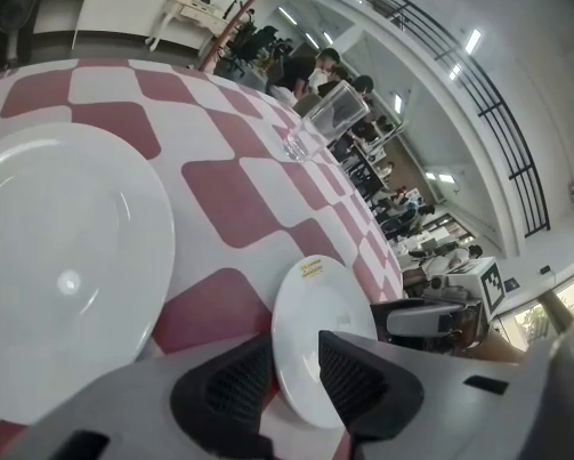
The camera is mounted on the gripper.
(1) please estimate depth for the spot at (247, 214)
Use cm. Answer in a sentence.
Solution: The distance between the lens and the spot at (247, 214) is 14.5 cm.
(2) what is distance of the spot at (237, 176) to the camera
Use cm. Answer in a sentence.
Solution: The spot at (237, 176) has a depth from the camera of 16.1 cm.
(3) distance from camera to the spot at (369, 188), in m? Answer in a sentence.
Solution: The distance from the camera to the spot at (369, 188) is 2.048 m.
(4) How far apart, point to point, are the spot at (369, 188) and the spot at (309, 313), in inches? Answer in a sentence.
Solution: The 3D distance between the spot at (369, 188) and the spot at (309, 313) comes to 88.6 in.
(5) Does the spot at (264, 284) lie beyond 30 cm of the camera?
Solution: no
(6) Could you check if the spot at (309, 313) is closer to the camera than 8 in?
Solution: yes
